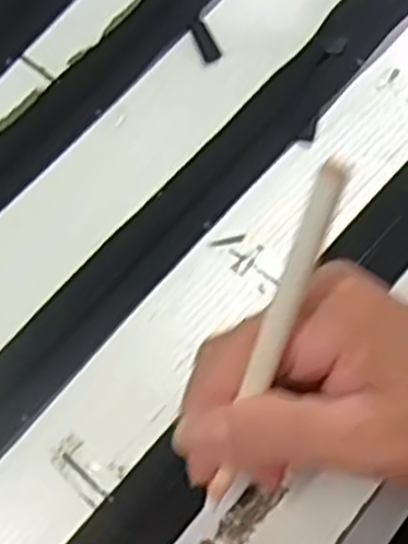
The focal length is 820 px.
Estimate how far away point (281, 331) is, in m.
0.25
